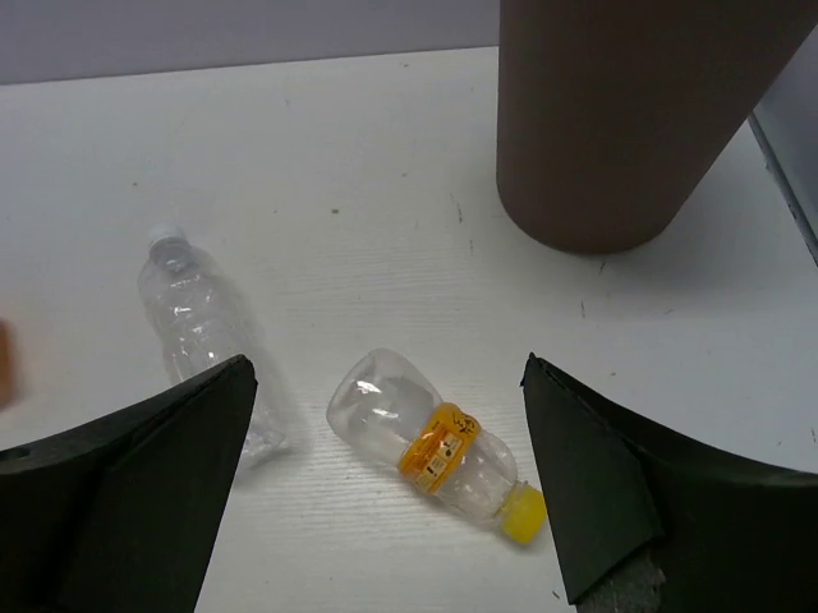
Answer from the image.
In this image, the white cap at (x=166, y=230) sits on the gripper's left.
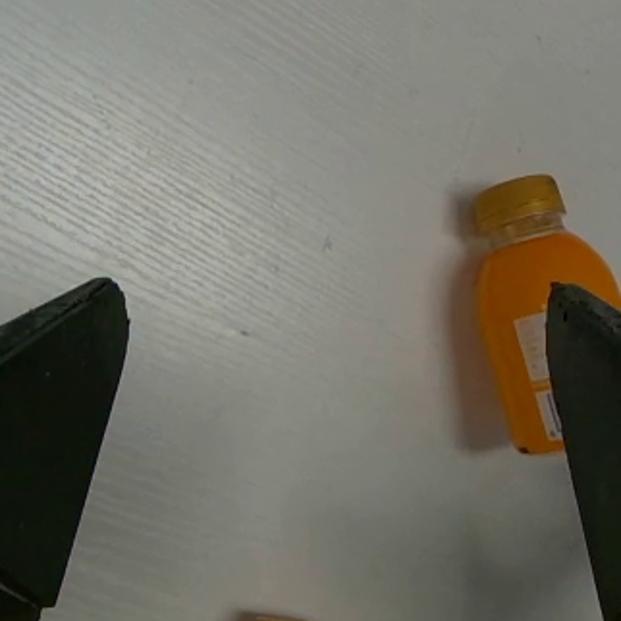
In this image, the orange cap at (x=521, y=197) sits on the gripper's right.
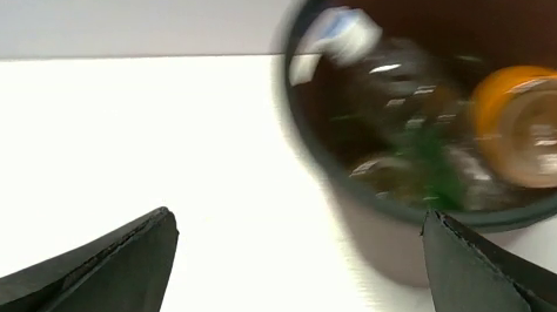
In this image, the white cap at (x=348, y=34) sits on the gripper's right.
